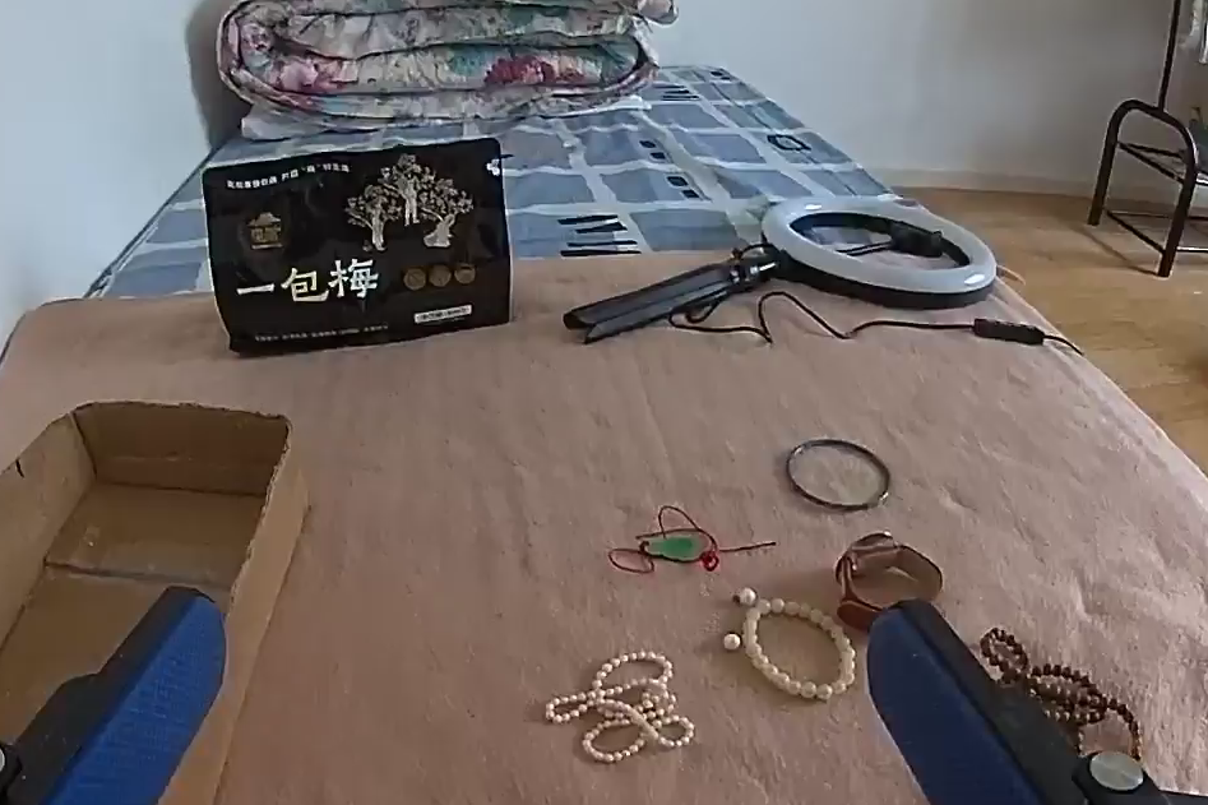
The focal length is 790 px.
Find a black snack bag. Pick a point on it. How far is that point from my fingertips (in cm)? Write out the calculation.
Where the fingertips would meet: at (537, 582), depth ≈ 13.1 cm
Black snack bag: at (383, 241), depth ≈ 58.9 cm
Forward = object depth − fingertip depth = 58.9 − 13.1 = 45.8 cm
Right of the fingertips ≈ -11.9 cm
Down from the fingertips ≈ -13.8 cm
Distance = √(forward² + right² + down²) = √(45.8² + (-11.9)² + (-13.8)²) = 49.3 cm
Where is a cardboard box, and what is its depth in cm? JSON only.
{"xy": [128, 500], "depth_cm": 44.3}
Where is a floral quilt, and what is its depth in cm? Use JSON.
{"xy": [461, 17], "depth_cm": 113.9}
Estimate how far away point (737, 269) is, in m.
0.671
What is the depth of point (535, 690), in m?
0.348
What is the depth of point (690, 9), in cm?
159.9
